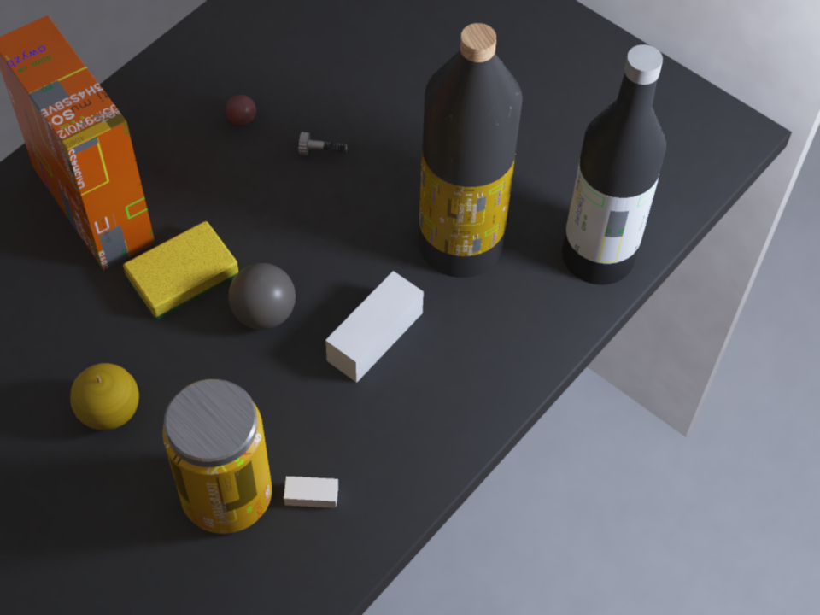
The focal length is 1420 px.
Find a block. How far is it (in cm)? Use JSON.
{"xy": [374, 326], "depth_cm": 137.6}
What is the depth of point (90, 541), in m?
1.297
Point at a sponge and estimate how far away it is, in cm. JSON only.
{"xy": [181, 270], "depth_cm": 142.3}
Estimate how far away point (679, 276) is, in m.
1.960
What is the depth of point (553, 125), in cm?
156.3
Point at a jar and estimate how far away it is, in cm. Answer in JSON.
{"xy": [218, 455], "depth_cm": 117.7}
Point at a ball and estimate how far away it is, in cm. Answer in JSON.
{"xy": [240, 109], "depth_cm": 152.7}
